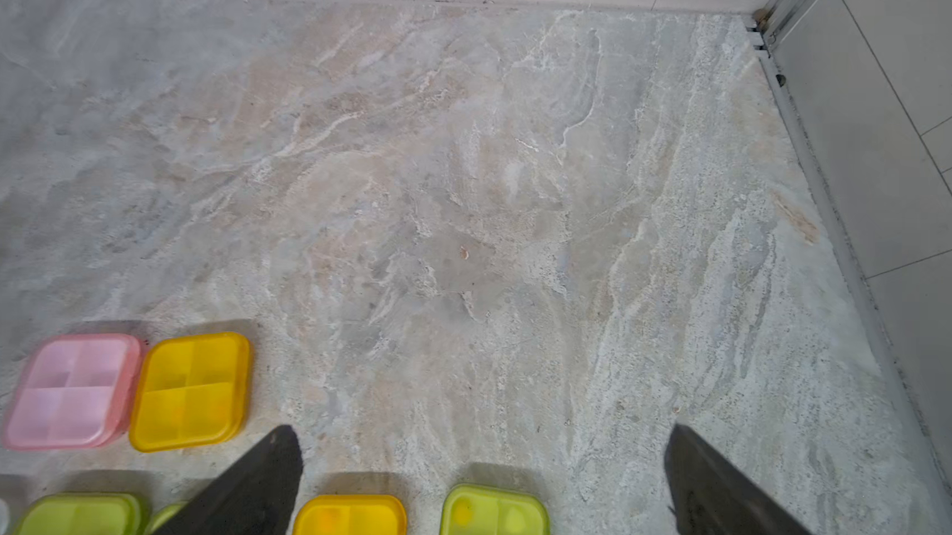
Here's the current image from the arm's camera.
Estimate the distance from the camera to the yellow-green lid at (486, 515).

About 0.250 m.

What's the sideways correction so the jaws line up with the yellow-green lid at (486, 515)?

Right by 0.007 m.

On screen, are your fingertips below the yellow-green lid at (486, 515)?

No.

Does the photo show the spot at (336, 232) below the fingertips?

No.

